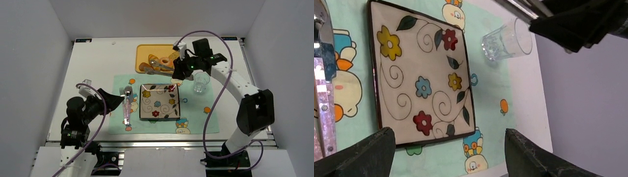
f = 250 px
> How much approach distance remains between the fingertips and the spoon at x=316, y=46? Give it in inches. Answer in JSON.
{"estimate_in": 5.9}
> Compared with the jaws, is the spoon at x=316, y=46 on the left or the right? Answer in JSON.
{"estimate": "left"}
